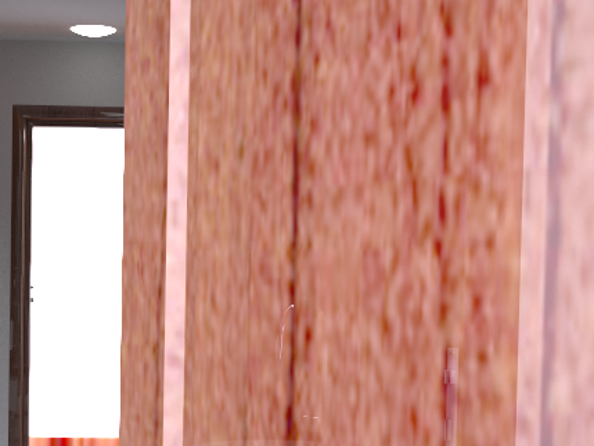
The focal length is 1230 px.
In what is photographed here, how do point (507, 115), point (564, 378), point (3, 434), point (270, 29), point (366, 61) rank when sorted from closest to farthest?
point (564, 378) → point (507, 115) → point (366, 61) → point (270, 29) → point (3, 434)

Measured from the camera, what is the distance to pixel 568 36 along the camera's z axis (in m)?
0.56

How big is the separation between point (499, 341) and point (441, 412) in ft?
0.19

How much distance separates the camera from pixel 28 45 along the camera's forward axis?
3629 mm

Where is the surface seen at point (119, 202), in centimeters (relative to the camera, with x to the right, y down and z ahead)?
(-53, -6, 364)

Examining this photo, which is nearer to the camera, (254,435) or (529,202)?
(529,202)

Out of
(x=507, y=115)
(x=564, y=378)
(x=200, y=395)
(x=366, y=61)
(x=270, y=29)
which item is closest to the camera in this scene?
(x=564, y=378)

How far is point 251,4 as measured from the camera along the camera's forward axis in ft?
2.68

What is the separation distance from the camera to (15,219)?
11.8 feet

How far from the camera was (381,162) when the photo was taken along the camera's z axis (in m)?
0.68

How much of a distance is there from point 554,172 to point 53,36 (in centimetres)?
323

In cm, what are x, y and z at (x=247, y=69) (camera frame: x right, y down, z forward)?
(-3, -10, 82)

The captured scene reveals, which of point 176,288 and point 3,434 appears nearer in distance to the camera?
point 176,288

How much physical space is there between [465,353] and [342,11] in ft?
0.73

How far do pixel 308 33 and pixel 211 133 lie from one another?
14 centimetres

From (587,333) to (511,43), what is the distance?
0.47 feet

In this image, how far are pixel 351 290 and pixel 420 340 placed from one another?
0.23ft

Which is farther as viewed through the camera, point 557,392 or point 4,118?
point 4,118

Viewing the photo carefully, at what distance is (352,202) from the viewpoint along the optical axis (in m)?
0.71

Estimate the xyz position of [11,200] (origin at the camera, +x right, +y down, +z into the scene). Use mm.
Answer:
(-846, -69, 3606)

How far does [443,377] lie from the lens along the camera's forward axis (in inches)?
24.7

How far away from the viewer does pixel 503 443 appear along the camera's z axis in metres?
0.59

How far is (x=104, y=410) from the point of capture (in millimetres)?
3615
